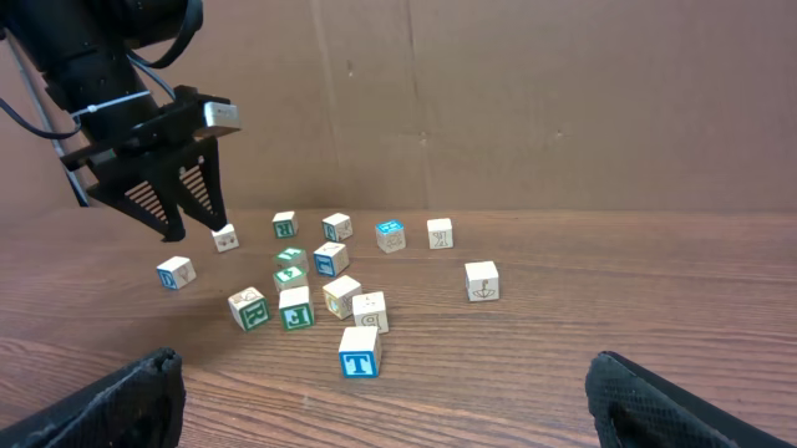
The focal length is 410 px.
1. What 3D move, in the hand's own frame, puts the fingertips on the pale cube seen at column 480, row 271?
Right: 0.084 m, down: 0.145 m, forward: 0.282 m
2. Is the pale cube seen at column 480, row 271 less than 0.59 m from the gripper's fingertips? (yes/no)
Yes
